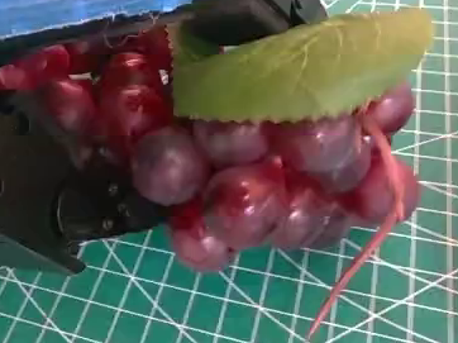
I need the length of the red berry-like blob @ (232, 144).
15 millimetres or so.
